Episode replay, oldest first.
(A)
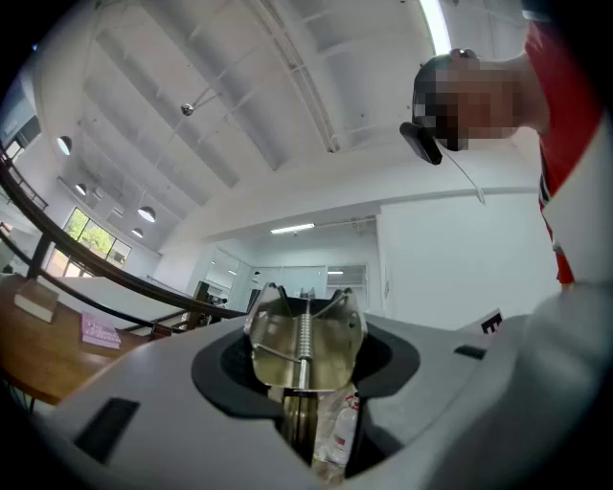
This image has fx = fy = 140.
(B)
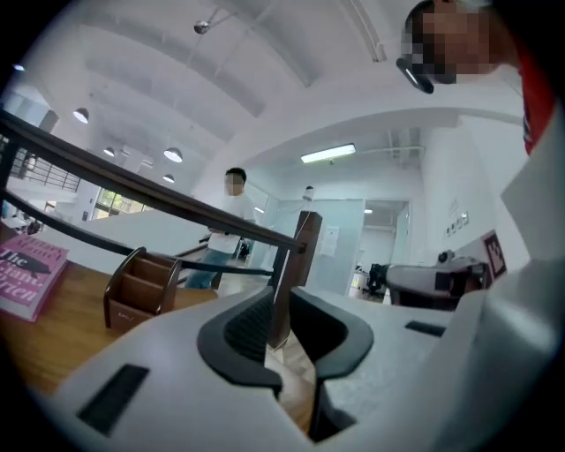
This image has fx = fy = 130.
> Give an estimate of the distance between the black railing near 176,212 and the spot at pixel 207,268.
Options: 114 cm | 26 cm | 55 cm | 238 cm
26 cm
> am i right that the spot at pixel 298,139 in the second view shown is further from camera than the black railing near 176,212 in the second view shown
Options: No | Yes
Yes
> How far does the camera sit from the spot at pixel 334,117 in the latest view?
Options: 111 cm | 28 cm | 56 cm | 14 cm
111 cm
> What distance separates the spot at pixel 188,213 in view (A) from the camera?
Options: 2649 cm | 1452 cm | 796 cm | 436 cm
436 cm
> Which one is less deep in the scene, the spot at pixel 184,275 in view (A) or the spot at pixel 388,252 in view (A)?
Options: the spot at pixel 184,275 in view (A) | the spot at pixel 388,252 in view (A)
the spot at pixel 388,252 in view (A)
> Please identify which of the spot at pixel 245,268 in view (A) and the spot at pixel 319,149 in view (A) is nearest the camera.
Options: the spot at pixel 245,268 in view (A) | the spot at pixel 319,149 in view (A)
the spot at pixel 319,149 in view (A)
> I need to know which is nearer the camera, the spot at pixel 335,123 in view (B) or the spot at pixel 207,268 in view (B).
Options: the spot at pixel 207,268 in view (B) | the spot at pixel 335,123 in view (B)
the spot at pixel 207,268 in view (B)
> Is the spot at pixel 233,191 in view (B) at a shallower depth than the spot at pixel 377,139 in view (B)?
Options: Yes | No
Yes
